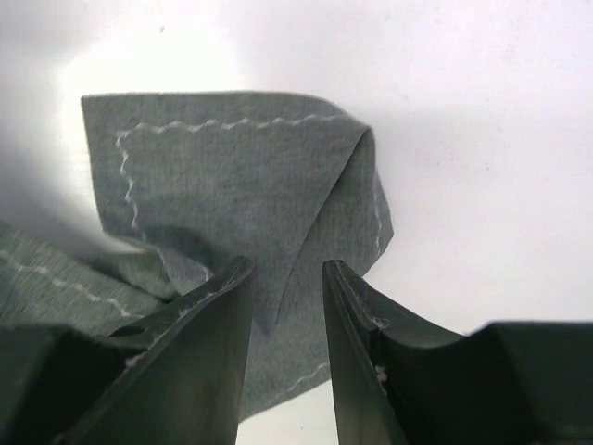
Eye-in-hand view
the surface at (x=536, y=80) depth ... 0.282 metres
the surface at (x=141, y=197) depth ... 0.251 metres
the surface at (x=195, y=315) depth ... 0.083 metres
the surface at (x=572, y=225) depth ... 0.326 metres
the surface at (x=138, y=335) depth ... 0.069 metres
